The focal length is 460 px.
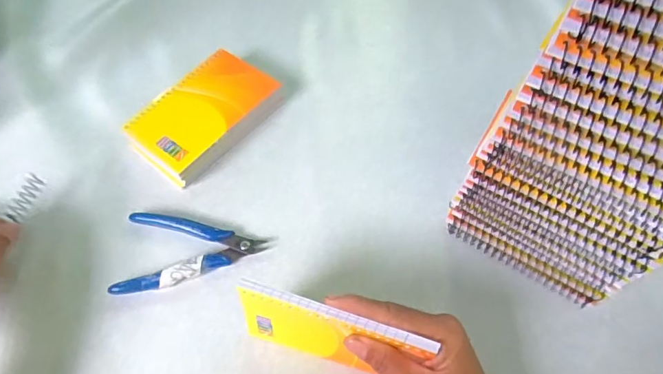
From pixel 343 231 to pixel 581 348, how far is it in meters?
0.205

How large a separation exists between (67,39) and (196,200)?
0.267 m

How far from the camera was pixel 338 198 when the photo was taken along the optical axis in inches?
16.30

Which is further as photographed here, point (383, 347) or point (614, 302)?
point (614, 302)

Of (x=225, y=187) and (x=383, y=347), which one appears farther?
(x=225, y=187)

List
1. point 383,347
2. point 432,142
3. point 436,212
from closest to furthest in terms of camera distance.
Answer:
point 383,347 → point 436,212 → point 432,142

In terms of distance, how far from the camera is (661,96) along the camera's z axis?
0.685ft

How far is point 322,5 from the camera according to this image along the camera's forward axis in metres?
0.562

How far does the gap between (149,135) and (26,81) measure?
18.4cm

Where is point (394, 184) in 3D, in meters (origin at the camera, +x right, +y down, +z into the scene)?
(0.058, -0.003, 0.423)

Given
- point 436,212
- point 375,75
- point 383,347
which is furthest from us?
point 375,75

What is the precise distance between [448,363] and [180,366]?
0.650 ft

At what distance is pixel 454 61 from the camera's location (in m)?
0.486

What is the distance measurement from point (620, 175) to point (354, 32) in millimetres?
361

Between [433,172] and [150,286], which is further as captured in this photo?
[433,172]

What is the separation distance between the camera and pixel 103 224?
1.288 feet

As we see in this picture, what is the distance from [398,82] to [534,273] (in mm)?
232

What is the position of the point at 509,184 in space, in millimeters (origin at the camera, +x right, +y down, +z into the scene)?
(121, -2, 312)

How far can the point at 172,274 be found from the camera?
0.366 metres

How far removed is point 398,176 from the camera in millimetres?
427

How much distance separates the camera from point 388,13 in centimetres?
54.4

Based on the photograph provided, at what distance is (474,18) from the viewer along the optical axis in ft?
1.671

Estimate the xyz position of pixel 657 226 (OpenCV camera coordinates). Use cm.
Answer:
(18.4, 2.2, 26.0)
